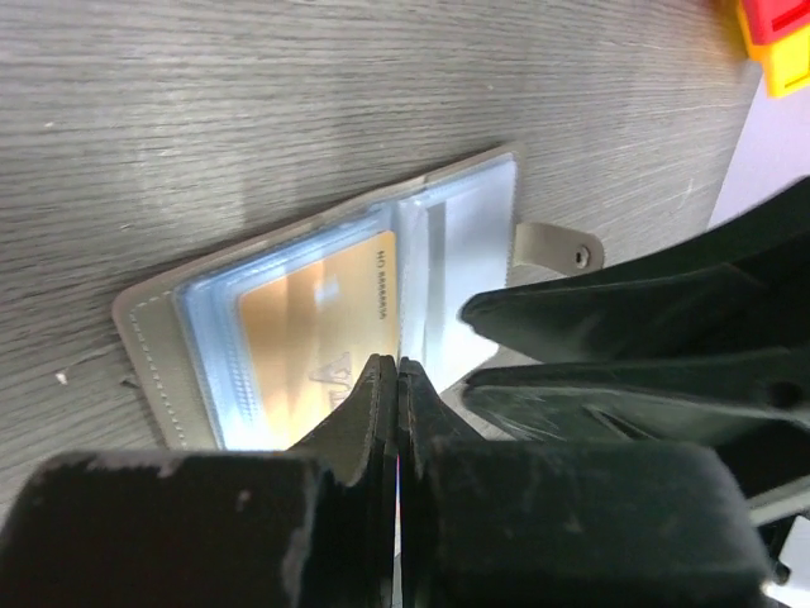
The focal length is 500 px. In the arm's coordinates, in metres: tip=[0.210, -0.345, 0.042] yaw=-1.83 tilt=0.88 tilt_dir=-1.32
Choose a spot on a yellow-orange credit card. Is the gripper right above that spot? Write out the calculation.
Yellow-orange credit card: pixel (317, 322)
Where the gripper would land: (345, 340)
Error right in the image ≈ -0.010 m
Error up in the image ≈ 0.011 m
Image right, in the arm's axes = (cos(yaw), sin(yaw)) = (cos(-1.83), sin(-1.83)) = (-0.256, -0.967)
Image up, in the arm's axes = (-sin(yaw), cos(yaw)) = (0.967, -0.256)
Move = error right × image right + error up × image up = -0.010 × (-0.256, -0.967) + 0.011 × (0.967, -0.256) = (0.013, 0.007) m
Target = tip + move = (0.210, -0.345) + (0.013, 0.007) = (0.223, -0.338) m
Length of the move = √(0.013² + 0.007²) = 0.015 m
Lined up (within 0.02 m)? 0.015 < 0.02, so yes
